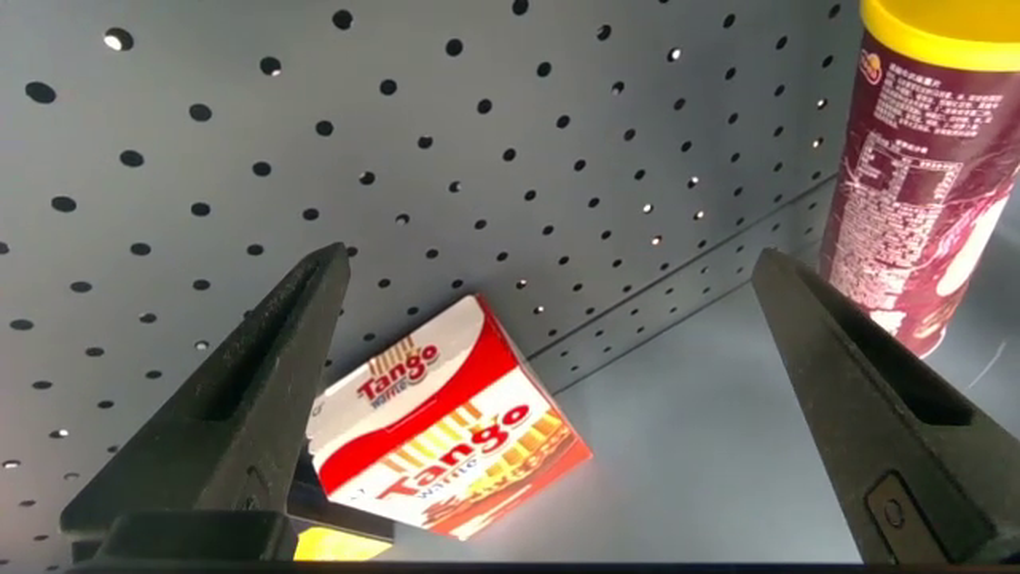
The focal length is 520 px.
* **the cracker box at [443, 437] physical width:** 10.1 cm
